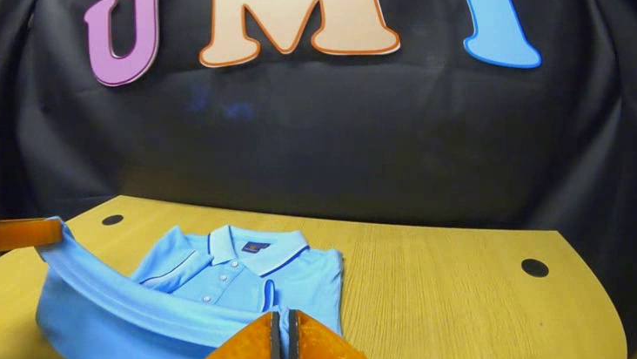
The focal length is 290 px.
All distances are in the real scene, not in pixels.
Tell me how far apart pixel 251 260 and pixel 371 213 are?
0.252 metres

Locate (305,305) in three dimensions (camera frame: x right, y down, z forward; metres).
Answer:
(-0.011, 0.165, 0.294)

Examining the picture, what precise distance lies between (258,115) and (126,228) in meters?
0.383

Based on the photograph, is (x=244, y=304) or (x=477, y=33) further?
(x=477, y=33)

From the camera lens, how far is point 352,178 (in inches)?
19.85

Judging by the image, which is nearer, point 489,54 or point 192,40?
point 489,54

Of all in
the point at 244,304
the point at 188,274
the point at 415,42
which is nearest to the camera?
the point at 244,304

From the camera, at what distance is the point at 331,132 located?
476 mm

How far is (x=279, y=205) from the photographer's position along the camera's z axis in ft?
1.804

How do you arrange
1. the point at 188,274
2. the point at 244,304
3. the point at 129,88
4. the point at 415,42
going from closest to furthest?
the point at 244,304 < the point at 188,274 < the point at 415,42 < the point at 129,88

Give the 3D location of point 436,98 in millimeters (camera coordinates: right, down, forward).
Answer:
(205, -158, 430)

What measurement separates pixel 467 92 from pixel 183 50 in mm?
528

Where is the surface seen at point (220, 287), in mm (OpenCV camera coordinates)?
(-127, 163, 326)

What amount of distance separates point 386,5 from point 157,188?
2.122 feet

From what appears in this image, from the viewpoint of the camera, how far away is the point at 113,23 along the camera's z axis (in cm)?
40.5

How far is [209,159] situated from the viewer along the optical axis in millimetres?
524

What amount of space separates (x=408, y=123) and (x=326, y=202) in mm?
226

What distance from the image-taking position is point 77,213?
2.008 feet

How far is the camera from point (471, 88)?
41.3 centimetres

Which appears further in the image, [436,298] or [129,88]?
[129,88]

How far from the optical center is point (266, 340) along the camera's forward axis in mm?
101

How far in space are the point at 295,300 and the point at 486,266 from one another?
11.93 inches

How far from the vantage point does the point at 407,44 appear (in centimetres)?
40.6
